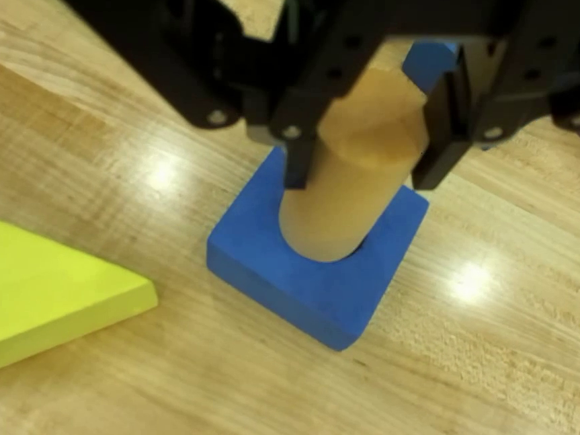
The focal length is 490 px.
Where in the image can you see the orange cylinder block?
(343, 199)

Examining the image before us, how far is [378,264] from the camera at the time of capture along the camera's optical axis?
0.702 feet

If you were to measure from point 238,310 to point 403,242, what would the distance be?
0.08 m

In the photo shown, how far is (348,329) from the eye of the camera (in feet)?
0.66

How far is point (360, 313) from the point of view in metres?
0.20

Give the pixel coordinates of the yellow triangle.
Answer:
[8,297]

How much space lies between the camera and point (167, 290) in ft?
0.76

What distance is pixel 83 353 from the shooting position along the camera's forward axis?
0.21 metres

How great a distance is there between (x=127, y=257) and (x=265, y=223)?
7.2 centimetres

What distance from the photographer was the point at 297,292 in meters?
0.20

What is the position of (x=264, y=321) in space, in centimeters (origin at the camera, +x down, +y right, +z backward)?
(5.0, -1.2, -23.4)

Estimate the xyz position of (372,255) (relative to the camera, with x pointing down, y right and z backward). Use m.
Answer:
(0.016, 0.035, -0.215)

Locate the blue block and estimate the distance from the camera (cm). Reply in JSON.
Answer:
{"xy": [296, 290], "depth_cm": 20.5}

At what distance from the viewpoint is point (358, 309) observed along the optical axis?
0.672 ft

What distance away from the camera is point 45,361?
0.21m
